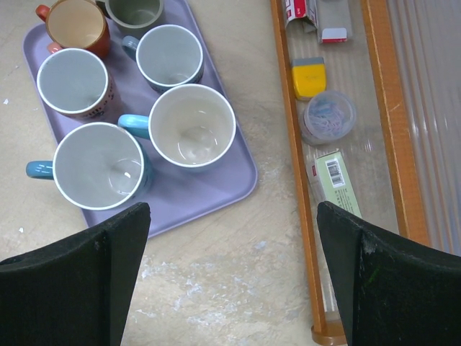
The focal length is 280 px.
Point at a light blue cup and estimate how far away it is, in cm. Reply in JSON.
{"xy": [167, 54], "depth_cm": 32.2}
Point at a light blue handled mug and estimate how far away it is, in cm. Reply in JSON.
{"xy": [99, 169], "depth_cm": 31.7}
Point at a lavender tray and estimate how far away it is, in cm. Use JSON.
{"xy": [181, 196], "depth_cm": 36.2}
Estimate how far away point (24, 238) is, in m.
0.34
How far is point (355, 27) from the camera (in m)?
0.41
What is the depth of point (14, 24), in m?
0.37
